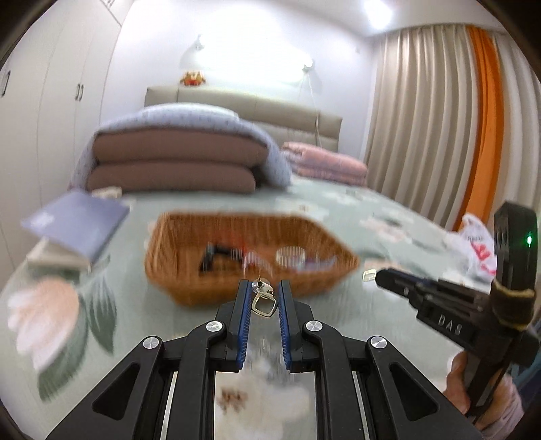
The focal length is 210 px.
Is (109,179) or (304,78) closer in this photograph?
(109,179)

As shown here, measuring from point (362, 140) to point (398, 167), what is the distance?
2.195 ft

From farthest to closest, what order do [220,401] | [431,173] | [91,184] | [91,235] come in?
[431,173], [91,184], [91,235], [220,401]

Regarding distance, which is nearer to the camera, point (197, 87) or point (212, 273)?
point (212, 273)

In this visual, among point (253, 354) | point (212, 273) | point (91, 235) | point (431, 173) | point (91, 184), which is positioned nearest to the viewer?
point (253, 354)

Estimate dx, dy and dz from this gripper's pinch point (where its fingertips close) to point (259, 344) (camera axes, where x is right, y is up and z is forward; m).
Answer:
(-0.007, -0.090, 0.077)

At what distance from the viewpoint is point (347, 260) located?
30.0cm

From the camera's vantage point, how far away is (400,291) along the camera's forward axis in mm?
147

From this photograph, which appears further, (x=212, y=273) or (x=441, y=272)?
(x=441, y=272)

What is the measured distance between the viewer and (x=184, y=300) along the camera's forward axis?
226 millimetres

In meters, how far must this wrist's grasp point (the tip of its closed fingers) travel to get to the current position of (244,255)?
0.15

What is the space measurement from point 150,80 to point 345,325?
2.15 m

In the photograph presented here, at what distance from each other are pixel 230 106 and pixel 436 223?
1.99 meters

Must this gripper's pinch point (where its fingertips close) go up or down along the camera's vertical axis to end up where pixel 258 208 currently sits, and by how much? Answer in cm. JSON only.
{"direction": "up", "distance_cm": 10.4}

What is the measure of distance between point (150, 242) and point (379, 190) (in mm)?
2268

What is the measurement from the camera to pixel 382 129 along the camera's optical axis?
5.956 ft

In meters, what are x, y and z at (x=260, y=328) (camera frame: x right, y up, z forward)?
(-0.007, -0.114, 0.229)

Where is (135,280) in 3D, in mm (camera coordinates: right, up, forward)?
(-189, -70, 255)

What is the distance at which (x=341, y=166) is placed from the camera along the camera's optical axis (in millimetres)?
1382

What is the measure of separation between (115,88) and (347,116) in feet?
8.02

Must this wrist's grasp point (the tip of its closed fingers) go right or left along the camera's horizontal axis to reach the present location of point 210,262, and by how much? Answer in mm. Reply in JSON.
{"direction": "left", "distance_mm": 68}

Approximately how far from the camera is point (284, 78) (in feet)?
5.41

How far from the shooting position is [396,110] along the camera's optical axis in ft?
5.15

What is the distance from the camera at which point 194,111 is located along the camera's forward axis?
1.941 ft

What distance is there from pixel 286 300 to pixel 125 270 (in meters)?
0.28

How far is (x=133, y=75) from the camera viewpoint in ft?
3.95

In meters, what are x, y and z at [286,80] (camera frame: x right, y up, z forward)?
(0.199, 1.491, 1.665)
